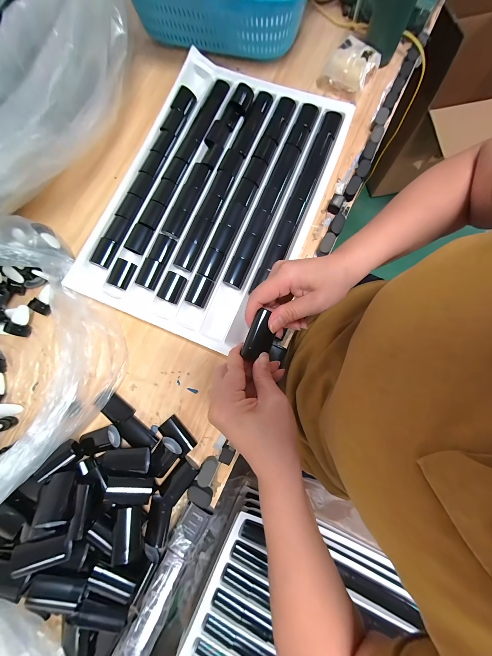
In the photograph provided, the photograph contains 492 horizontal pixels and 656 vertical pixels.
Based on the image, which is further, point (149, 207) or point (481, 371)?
point (149, 207)

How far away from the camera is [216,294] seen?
0.389m

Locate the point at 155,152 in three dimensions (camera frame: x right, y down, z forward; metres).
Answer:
(-0.167, -0.322, 0.436)

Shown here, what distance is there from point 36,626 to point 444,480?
494 millimetres

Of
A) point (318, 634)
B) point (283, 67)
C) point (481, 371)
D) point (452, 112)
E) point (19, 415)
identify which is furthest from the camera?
point (452, 112)

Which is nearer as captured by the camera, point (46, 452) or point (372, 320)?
point (372, 320)

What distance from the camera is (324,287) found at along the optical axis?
0.244m

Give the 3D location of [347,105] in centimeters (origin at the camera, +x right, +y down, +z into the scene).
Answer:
(18.4, -40.4, 43.1)

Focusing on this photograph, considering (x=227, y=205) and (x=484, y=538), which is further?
(x=227, y=205)

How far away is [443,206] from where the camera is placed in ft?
0.879

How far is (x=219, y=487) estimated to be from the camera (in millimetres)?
357

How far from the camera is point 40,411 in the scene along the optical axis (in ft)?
1.121

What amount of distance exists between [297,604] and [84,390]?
0.359 m

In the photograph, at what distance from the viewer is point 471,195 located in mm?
263

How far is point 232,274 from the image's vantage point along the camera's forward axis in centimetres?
39.0

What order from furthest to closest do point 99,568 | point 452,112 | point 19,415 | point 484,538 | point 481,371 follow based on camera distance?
1. point 452,112
2. point 19,415
3. point 99,568
4. point 481,371
5. point 484,538

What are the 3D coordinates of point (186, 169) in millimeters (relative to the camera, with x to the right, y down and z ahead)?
(-108, -287, 431)

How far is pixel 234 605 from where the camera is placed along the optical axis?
470mm

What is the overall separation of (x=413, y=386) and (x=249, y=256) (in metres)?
0.300

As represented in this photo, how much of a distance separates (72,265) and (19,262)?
6.4cm

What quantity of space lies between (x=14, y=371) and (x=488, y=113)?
58.57 inches

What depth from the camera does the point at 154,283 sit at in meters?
0.396

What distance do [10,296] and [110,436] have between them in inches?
11.94
